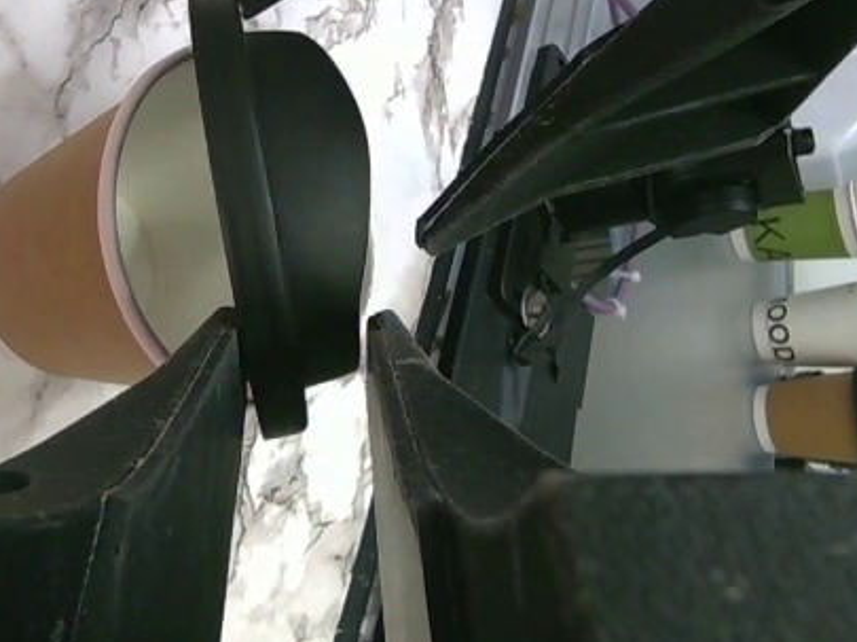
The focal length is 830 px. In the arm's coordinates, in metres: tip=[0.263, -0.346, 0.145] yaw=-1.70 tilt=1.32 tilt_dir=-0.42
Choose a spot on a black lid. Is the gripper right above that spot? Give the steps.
Black lid: pixel (284, 130)
Going straight down, the gripper lands at: (304, 328)
Gap right in the picture ≈ -0.016 m
Gap up in the picture ≈ 0.030 m
Picture right, in the arm's axes = (cos(yaw), sin(yaw)) = (cos(-1.70), sin(-1.70)) = (-0.129, -0.992)
Picture up, in the arm's axes = (-sin(yaw), cos(yaw)) = (0.992, -0.129)
Move = gap right × picture right + gap up × picture up = -0.016 × (-0.129, -0.992) + 0.030 × (0.992, -0.129) = (0.032, 0.012) m
Target = tip + move = (0.263, -0.346) + (0.032, 0.012) = (0.295, -0.334) m
Length of the move = √(0.032² + 0.012²) = 0.034 m
Lined up (within 0.02 m)? 0.034 ≥ 0.02, so no
